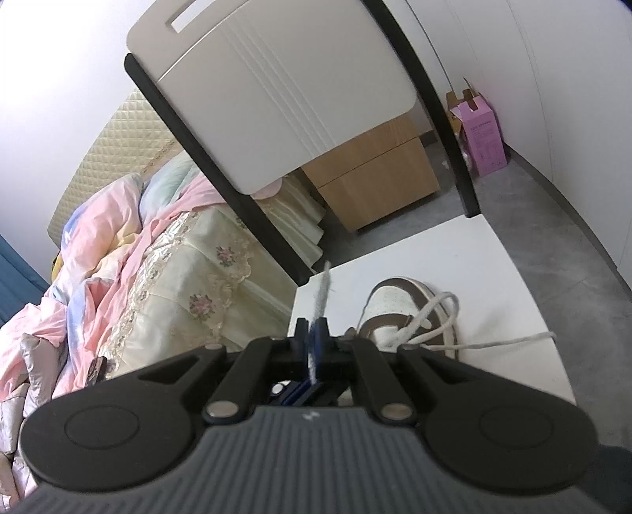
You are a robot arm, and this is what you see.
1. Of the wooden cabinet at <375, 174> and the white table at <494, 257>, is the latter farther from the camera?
no
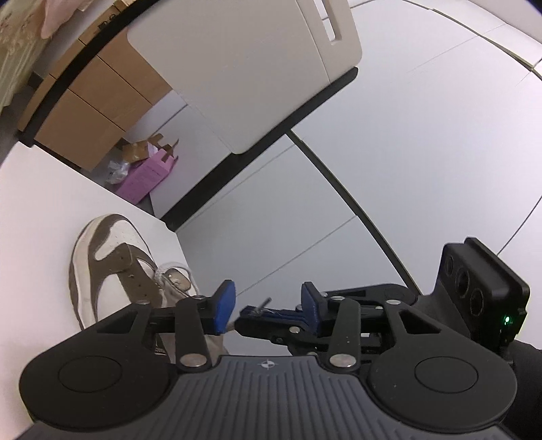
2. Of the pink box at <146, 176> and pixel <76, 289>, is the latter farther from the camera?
no
